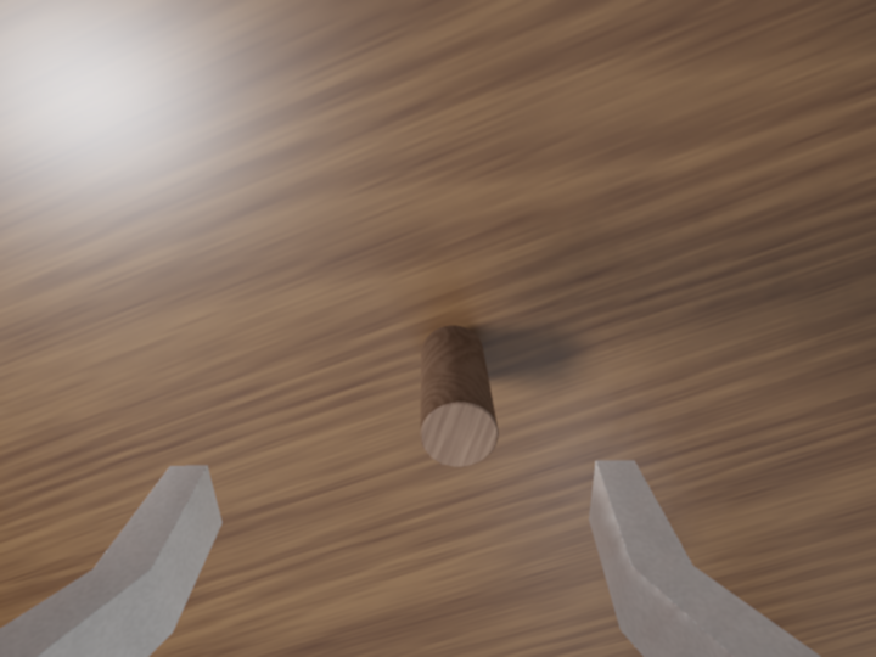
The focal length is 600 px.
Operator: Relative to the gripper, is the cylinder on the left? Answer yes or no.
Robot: No
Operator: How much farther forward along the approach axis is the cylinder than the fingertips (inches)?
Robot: About 2.5 inches, forward only.
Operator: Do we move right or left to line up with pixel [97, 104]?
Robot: That's left.
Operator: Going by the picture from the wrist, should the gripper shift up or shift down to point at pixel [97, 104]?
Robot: Needs to go up.
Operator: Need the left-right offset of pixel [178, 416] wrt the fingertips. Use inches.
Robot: 3.9 inches left to line up with pixel [178, 416].
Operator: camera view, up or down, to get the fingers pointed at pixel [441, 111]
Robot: The gripper should go up.
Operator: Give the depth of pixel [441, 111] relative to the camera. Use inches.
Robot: Its depth is about 7.5 inches.
